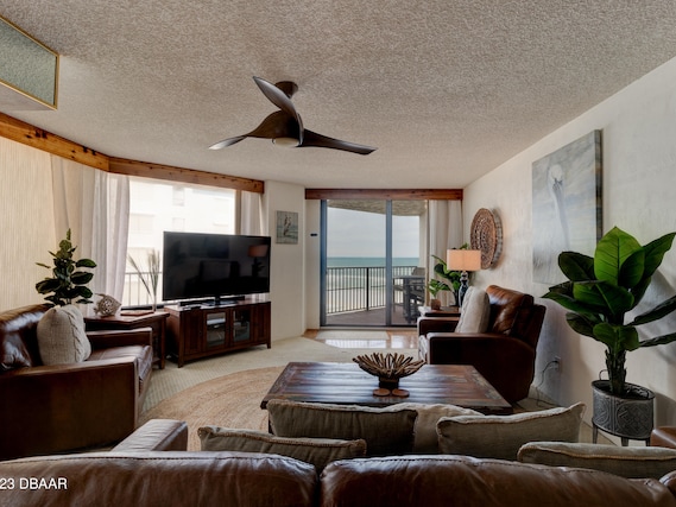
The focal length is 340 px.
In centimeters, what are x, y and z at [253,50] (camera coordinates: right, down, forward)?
(-44, -108, 182)

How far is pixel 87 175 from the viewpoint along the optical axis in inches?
149

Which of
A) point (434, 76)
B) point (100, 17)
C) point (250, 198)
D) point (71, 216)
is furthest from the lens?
point (250, 198)

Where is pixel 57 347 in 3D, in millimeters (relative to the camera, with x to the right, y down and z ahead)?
(-1887, 633, 2371)

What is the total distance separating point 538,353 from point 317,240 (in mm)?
3682

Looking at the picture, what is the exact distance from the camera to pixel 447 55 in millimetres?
1804

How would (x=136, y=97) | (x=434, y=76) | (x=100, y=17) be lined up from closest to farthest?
(x=100, y=17) < (x=434, y=76) < (x=136, y=97)

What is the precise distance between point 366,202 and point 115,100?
4097 mm

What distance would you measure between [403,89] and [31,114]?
2.98 metres

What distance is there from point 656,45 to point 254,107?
241cm

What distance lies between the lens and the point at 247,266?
184 inches

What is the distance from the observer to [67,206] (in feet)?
11.7

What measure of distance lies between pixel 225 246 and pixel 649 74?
169 inches

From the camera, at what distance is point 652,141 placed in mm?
1918

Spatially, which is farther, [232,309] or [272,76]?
[232,309]

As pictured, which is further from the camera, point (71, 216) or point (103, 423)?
point (71, 216)

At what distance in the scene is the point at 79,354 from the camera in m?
2.47

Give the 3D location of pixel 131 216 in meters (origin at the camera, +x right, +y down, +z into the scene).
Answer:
(-2.85, -0.51, 4.82)

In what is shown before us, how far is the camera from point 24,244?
126 inches

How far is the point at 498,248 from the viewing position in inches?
159

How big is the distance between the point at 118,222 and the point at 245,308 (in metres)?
1.80

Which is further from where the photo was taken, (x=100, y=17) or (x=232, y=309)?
(x=232, y=309)

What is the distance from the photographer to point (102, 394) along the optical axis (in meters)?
2.27
